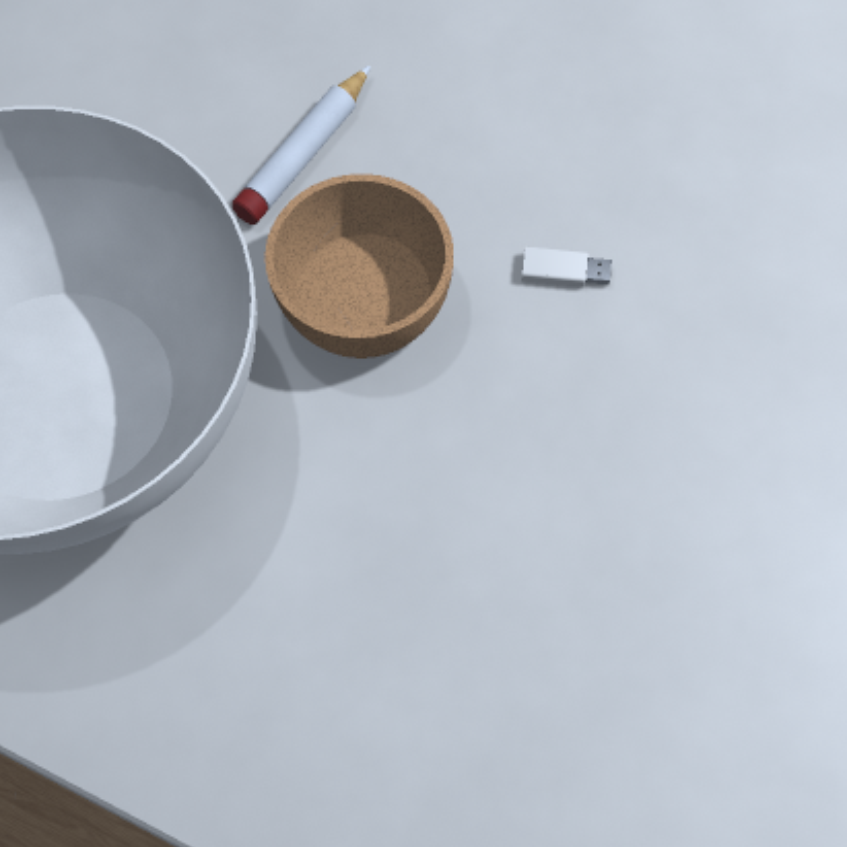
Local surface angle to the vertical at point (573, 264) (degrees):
90°
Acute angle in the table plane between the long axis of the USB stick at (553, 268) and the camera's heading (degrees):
83°
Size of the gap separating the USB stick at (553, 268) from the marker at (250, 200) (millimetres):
118 millimeters
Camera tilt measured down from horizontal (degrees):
65°
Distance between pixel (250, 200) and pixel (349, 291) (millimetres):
67 millimeters
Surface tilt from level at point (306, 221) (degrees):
81°
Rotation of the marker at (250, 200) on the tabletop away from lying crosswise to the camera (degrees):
55°
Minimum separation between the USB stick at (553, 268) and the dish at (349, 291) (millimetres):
38 millimeters
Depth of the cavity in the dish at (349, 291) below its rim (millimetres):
34 millimeters
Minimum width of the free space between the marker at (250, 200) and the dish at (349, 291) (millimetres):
24 millimeters
